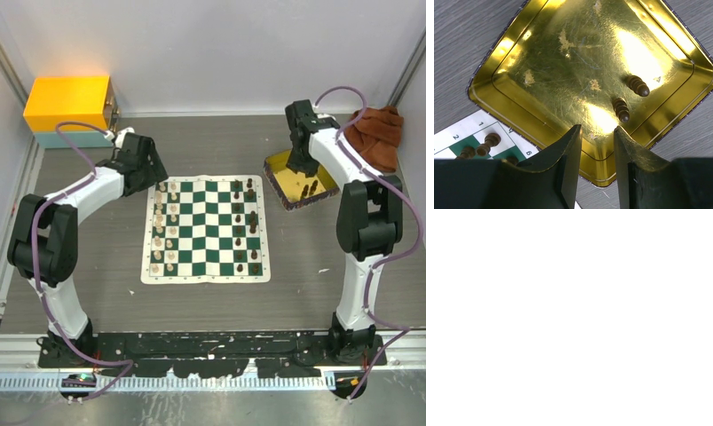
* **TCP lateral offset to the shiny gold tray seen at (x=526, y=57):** 7.5 cm left
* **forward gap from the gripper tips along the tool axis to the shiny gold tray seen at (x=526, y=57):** 8.8 cm
